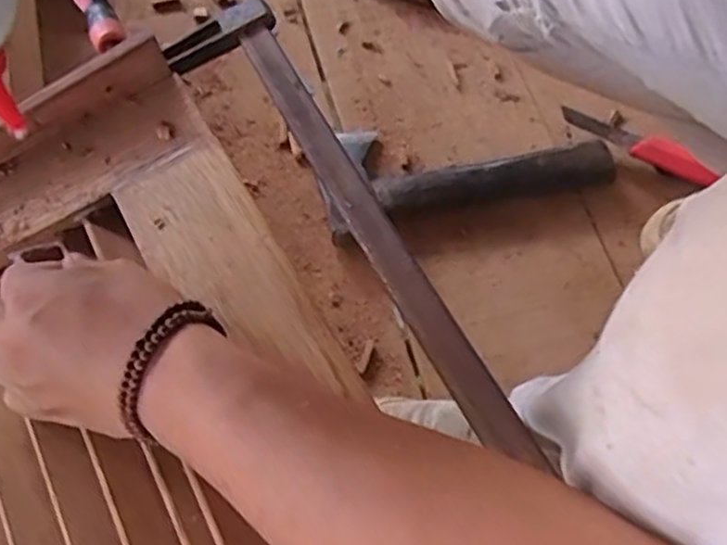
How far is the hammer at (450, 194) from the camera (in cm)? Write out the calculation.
Edge pixels: (328, 214), (616, 168)
Physical size parallel to the image plane ≈ 27.0 cm
Size in pixels = sqrt((616 - 328)^2 + (214 - 168)^2) = 292 px
Focal length ≈ 710 px
Distance from the camera = focal length * physical size / size in pixels = 710 * 27.0 / 292 = 65.7 cm
